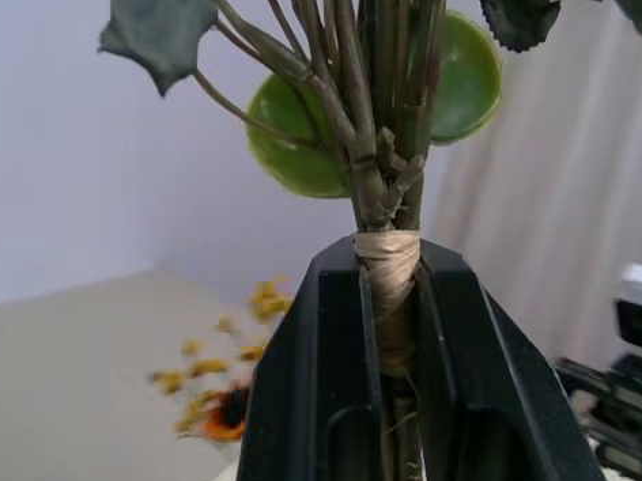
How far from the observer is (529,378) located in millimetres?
65

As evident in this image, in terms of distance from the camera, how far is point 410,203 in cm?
9.0

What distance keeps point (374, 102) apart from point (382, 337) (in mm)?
37

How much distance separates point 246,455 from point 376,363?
0.02 m

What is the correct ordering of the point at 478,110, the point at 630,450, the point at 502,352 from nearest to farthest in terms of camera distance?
the point at 502,352, the point at 478,110, the point at 630,450

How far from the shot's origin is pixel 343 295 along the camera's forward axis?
7.6 centimetres

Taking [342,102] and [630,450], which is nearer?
[342,102]

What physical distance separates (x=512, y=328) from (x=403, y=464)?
0.04 meters

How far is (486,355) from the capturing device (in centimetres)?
6.7

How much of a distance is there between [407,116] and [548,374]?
0.04 metres

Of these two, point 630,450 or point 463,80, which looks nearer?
point 463,80

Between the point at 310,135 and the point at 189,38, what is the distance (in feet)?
0.10

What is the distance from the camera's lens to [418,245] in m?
0.09

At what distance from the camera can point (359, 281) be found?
0.261 ft

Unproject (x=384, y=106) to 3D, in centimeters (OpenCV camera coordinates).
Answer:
(1.0, -2.1, 8.4)

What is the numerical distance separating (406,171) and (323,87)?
0.02 metres

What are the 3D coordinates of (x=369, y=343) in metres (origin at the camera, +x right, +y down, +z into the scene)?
(0.006, 0.013, 0.067)

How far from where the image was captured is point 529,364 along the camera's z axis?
6.6 centimetres

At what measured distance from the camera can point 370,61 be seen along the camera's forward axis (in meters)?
0.08

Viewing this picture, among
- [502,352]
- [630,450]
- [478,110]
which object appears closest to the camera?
[502,352]

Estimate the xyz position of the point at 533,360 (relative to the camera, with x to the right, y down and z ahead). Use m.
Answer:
(0.027, 0.015, 0.067)

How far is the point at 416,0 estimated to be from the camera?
8.2 cm
